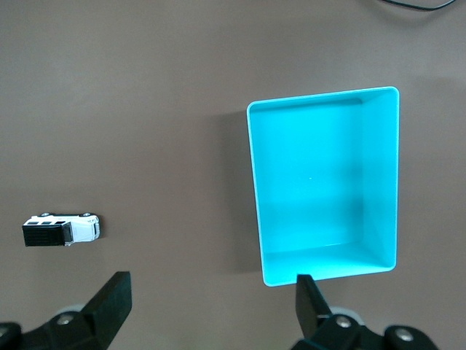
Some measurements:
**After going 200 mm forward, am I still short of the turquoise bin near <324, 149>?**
yes

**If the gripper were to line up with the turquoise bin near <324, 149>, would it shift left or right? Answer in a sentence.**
To center on the turquoise bin near <324, 149>, the arm must translate right.

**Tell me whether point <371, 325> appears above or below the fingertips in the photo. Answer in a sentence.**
Point <371, 325> appears below the fingertips in the photo.

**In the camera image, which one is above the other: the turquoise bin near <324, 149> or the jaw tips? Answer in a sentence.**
In the camera image, the turquoise bin near <324, 149> is above the jaw tips.

